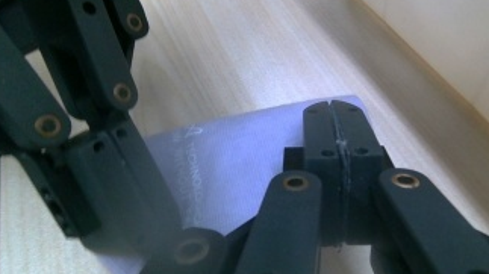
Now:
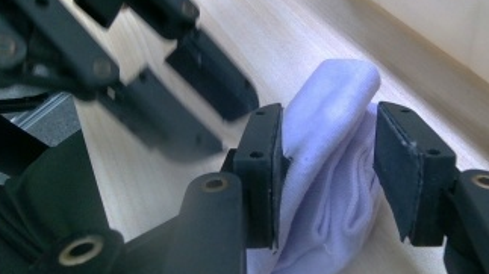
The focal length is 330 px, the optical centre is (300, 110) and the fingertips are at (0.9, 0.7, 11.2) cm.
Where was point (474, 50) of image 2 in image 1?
[487, 86]
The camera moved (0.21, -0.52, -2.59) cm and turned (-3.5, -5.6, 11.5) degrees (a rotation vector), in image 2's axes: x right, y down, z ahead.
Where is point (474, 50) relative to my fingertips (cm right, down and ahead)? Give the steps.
Same point in image 1: (487, 86)
Lens distortion: small
Corrected for the turn = (487, 86) rotated by (3.5, 5.6, -11.5) degrees = (523, 21)
Disparity in x = 523 − 474 = 49 px
Pixels from centre = 523 − 300 = 223 px
Depth = (focal length × move right − pixels from centre × move ahead) ÷ disparity = (330 × 0.21 − 223 × (-2.59)) ÷ 49 = (69.3 − (-577.57)) ÷ 49 = 646.87 ÷ 49 = 13.2 cm
Right of the camera = (x − centre x) × depth ÷ focal length = (474 − 300) × 13.2 ÷ 330 = 7.0 cm
Down from the camera = (y − centre y) × depth ÷ focal length = (50 − 110) × 13.2 ÷ 330 = -2.4 cm
Offset = (right, down, depth) − fingertips = (7.0, -2.4, 13.2) − (0.9, 0.7, 11.2) = (6.1, -3.1, 2.0) cm
Is that point where the fingertips would close? no
